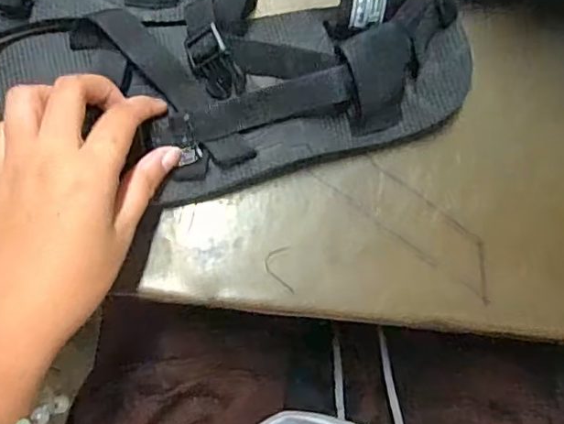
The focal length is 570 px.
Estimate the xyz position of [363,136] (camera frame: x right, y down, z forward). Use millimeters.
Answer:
(47, -44, 339)

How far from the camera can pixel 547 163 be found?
1.229ft

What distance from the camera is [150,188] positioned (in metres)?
0.298

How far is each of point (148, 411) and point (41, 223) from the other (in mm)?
251

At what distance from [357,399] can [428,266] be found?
162mm

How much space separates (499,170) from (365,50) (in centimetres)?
12.1

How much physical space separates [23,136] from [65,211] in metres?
0.044

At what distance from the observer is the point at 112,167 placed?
0.863 feet

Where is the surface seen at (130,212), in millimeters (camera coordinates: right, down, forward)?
(-76, 0, 282)

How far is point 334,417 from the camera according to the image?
44.5 centimetres

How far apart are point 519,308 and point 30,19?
33.4cm

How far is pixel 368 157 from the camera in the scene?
0.355 m

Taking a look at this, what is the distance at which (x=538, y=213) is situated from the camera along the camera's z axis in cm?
36.8

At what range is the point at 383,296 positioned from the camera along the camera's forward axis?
0.354 metres

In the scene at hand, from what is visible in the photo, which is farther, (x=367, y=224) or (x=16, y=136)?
(x=367, y=224)

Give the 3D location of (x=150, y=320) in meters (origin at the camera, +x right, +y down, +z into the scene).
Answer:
(-0.108, 0.089, 0.473)

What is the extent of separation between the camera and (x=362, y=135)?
0.339 meters

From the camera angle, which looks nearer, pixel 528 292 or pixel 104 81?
pixel 104 81

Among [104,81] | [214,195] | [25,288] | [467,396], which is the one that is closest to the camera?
[25,288]

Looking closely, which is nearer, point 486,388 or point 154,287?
point 154,287

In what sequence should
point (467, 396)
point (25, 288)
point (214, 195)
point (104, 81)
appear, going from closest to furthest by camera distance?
point (25, 288)
point (104, 81)
point (214, 195)
point (467, 396)

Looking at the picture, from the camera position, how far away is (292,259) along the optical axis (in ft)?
1.138
